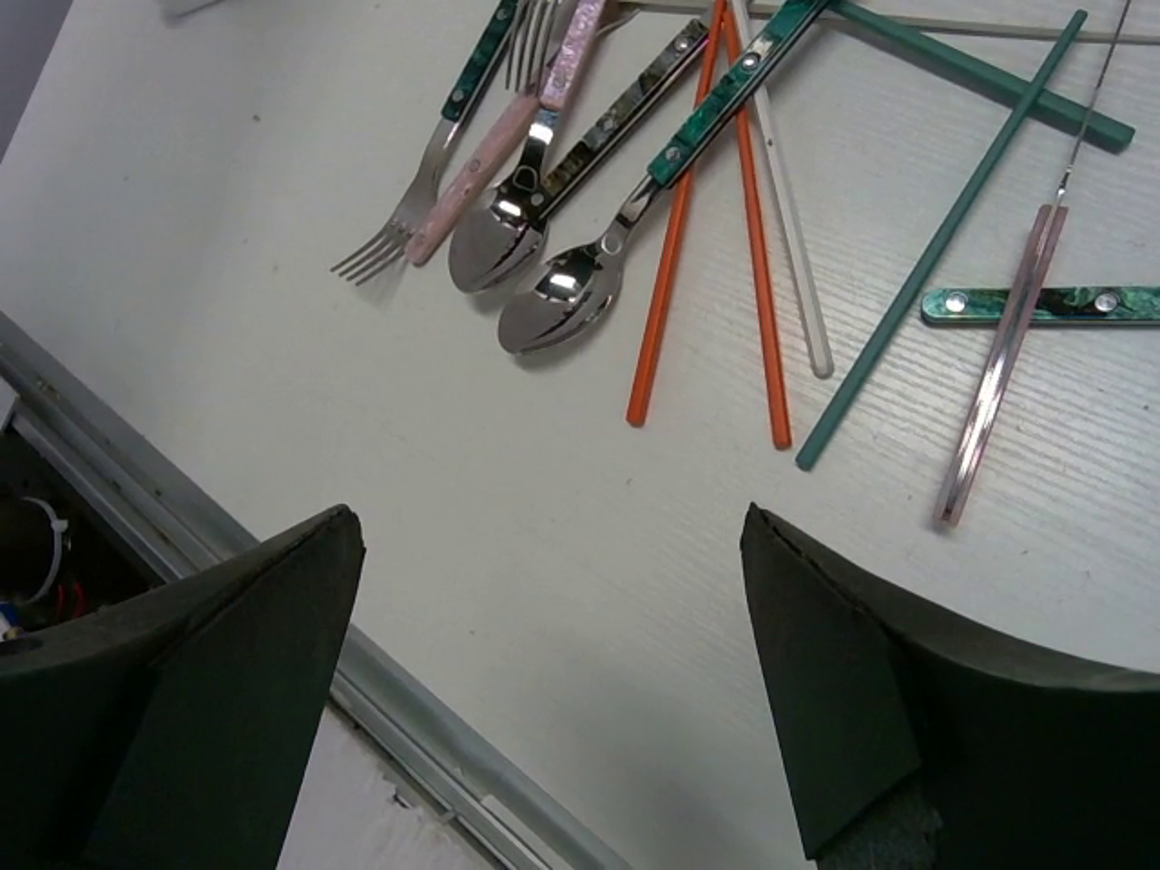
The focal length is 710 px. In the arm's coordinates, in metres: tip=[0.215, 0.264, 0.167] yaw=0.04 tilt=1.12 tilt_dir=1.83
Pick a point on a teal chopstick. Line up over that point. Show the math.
Teal chopstick: pixel (840, 406)
Where the gripper would land: (719, 551)
Offset right in the image ≈ 0.050 m
Offset up in the image ≈ 0.055 m
Image right, in the arm's axes = (cos(yaw), sin(yaw)) = (cos(0.04), sin(0.04)) = (0.999, 0.040)
Image up, in the arm's axes = (-sin(yaw), cos(yaw)) = (-0.040, 0.999)
Move = offset right · image right + offset up · image up = 0.050 · (0.999, 0.040) + 0.055 · (-0.040, 0.999) = (0.048, 0.057) m
New position = tip + move = (0.215, 0.264) + (0.048, 0.057) = (0.263, 0.321) m
Length of the move = √(0.048² + 0.057²) = 0.075 m
Already lined up (within 0.02 m)? 0.075 ≥ 0.02, so no
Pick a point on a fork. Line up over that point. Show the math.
Fork: pixel (381, 252)
Where the gripper would land: (719, 551)
Offset right in the image ≈ -0.175 m
Offset up in the image ≈ 0.159 m
Image right, in the arm's axes = (cos(yaw), sin(yaw)) = (cos(0.04), sin(0.04)) = (0.999, 0.040)
Image up, in the arm's axes = (-sin(yaw), cos(yaw)) = (-0.040, 0.999)
Move = offset right · image right + offset up · image up = -0.175 · (0.999, 0.040) + 0.159 · (-0.040, 0.999) = (-0.181, 0.152) m
New position = tip + move = (0.215, 0.264) + (-0.181, 0.152) = (0.034, 0.416) m
Length of the move = √((-0.181)² + 0.152²) = 0.236 m
Already lined up (within 0.02 m)? 0.236 ≥ 0.02, so no
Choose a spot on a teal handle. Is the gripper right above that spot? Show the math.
Teal handle: pixel (481, 64)
Where the gripper would land: (719, 551)
Offset right in the image ≈ -0.109 m
Offset up in the image ≈ 0.245 m
Image right, in the arm's axes = (cos(yaw), sin(yaw)) = (cos(0.04), sin(0.04)) = (0.999, 0.040)
Image up, in the arm's axes = (-sin(yaw), cos(yaw)) = (-0.040, 0.999)
Move = offset right · image right + offset up · image up = -0.109 · (0.999, 0.040) + 0.245 · (-0.040, 0.999) = (-0.119, 0.240) m
New position = tip + move = (0.215, 0.264) + (-0.119, 0.240) = (0.096, 0.504) m
Length of the move = √((-0.119)² + 0.240²) = 0.268 m
Lined up (within 0.02 m)? 0.268 ≥ 0.02, so no
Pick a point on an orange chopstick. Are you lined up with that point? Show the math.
Orange chopstick: pixel (671, 258)
Where the gripper would land: (719, 551)
Offset right in the image ≈ -0.014 m
Offset up in the image ≈ 0.125 m
Image right, in the arm's axes = (cos(yaw), sin(yaw)) = (cos(0.04), sin(0.04)) = (0.999, 0.040)
Image up, in the arm's axes = (-sin(yaw), cos(yaw)) = (-0.040, 0.999)
Move = offset right · image right + offset up · image up = -0.014 · (0.999, 0.040) + 0.125 · (-0.040, 0.999) = (-0.019, 0.124) m
New position = tip + move = (0.215, 0.264) + (-0.019, 0.124) = (0.196, 0.388) m
Length of the move = √((-0.019)² + 0.124²) = 0.125 m
Lined up (within 0.02 m)? 0.125 ≥ 0.02, so no
